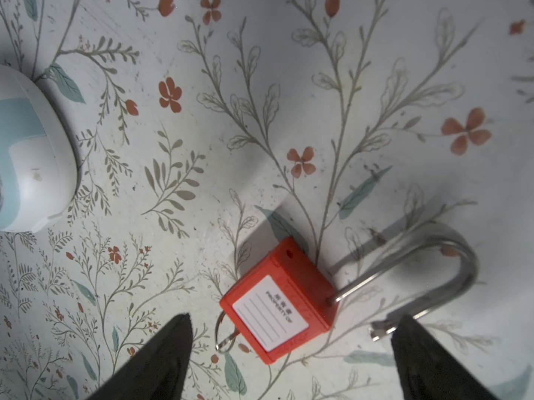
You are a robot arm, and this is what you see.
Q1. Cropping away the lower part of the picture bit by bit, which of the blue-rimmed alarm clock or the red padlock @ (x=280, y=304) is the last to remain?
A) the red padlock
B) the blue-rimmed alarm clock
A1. B

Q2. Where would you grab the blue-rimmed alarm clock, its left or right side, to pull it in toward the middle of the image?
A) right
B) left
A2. A

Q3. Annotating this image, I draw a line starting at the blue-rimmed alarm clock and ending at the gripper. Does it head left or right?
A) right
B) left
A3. A

